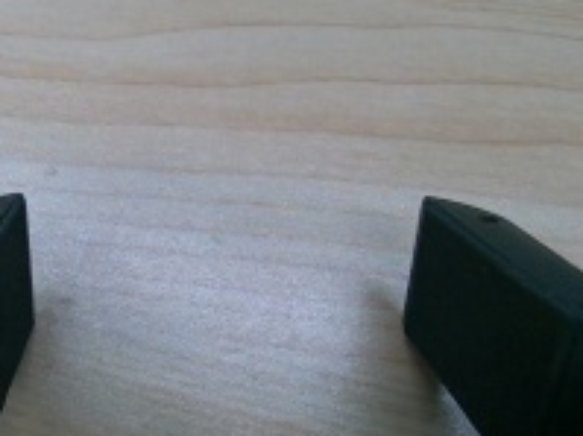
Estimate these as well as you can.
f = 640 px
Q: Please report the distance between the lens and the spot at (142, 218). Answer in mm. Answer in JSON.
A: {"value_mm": 111}
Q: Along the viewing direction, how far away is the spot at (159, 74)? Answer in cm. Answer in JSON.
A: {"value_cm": 12.8}
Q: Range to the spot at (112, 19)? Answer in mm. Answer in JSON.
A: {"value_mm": 133}
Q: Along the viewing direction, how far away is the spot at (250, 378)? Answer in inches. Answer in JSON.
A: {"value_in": 4.0}
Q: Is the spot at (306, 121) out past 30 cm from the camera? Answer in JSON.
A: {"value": false}
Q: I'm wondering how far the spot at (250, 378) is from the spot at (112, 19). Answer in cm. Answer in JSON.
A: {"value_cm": 8.2}
